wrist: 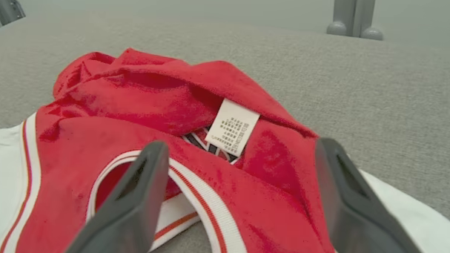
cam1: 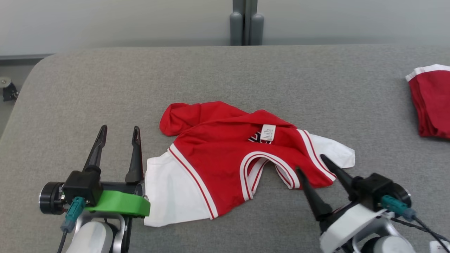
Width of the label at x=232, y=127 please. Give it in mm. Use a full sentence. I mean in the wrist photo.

The width of the label at x=232, y=127 is 26 mm.

